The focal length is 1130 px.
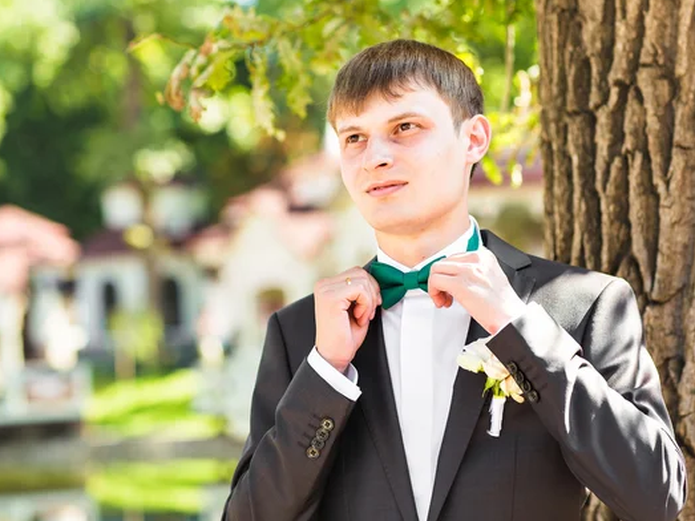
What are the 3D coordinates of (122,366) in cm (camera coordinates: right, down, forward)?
(-592, 279, 2976)

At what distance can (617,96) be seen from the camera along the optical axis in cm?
289

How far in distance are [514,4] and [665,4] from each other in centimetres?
100

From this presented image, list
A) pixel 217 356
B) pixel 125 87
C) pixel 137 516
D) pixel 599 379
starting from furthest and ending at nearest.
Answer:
pixel 125 87 > pixel 217 356 > pixel 137 516 > pixel 599 379

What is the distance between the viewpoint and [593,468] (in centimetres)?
204

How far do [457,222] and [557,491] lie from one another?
0.59m

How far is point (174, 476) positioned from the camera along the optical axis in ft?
57.0

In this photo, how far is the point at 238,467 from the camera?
2.40 meters

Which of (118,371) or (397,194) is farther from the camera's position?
(118,371)

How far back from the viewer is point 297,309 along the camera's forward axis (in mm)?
2524

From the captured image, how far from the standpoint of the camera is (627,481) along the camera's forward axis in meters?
2.04

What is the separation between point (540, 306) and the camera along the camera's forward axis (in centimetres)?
215

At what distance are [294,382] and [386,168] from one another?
0.47 m

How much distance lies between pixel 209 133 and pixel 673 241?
31398 mm

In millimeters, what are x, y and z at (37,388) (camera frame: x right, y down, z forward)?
(-5880, 2435, 21430)

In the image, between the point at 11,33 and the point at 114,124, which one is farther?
the point at 114,124

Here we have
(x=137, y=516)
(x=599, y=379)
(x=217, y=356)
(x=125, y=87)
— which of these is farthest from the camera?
(x=125, y=87)

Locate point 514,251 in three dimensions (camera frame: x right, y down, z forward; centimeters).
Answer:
(37, -2, 248)

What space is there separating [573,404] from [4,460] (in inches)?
767

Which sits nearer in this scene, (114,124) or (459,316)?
(459,316)

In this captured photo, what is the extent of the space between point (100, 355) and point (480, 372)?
34.5m

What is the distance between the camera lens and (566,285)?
2370mm

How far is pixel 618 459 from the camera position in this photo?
2.04m
